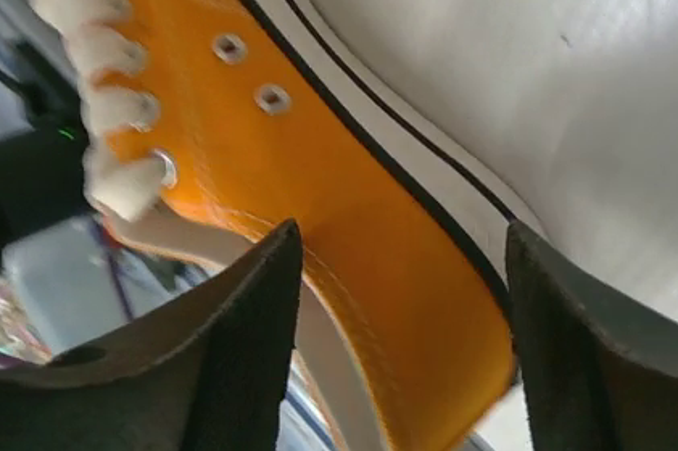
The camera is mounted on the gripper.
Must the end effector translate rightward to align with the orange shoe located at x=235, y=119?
No
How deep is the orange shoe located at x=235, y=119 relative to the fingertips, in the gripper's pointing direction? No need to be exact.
0.03 meters
